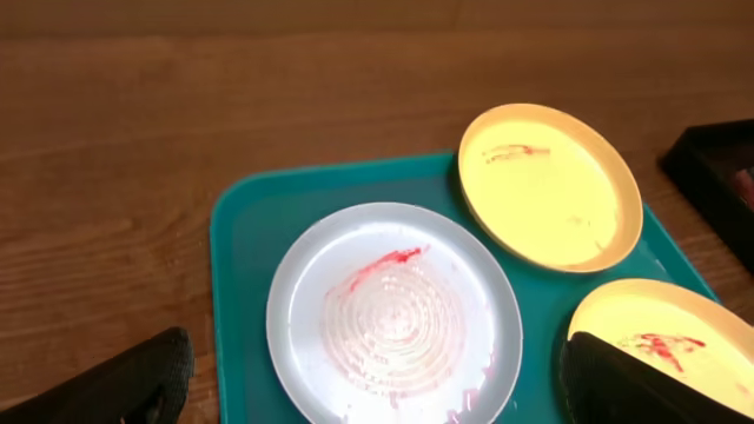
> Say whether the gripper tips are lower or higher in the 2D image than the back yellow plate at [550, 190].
Lower.
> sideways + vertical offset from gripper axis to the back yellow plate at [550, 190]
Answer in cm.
Right by 17.2 centimetres, down by 7.5 centimetres.
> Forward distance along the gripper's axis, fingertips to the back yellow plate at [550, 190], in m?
Approximately 0.282 metres.
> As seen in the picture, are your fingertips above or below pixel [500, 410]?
Above.
